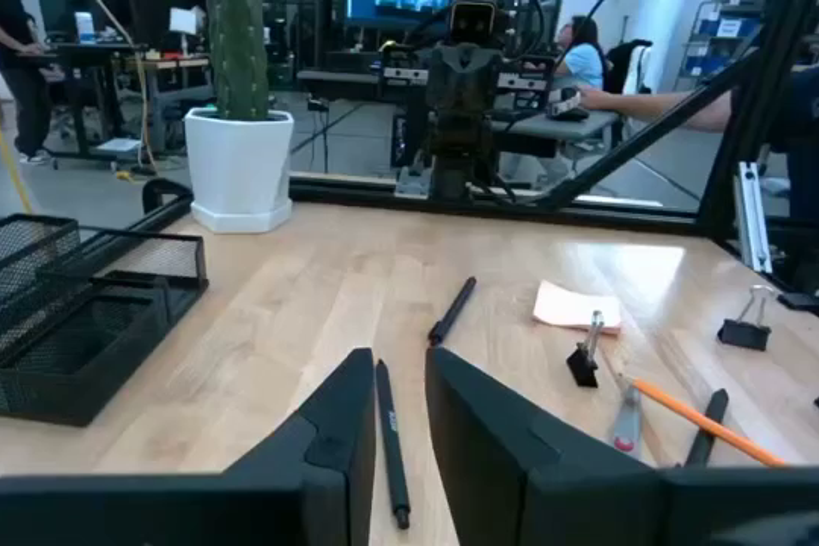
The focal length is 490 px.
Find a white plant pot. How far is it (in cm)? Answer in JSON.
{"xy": [237, 149], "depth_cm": 57.2}
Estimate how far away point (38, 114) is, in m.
3.86
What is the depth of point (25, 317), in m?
0.34
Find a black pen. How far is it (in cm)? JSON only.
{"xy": [389, 419], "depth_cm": 32.0}
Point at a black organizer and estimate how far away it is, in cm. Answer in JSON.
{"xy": [41, 311], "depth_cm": 35.5}
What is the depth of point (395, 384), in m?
0.36
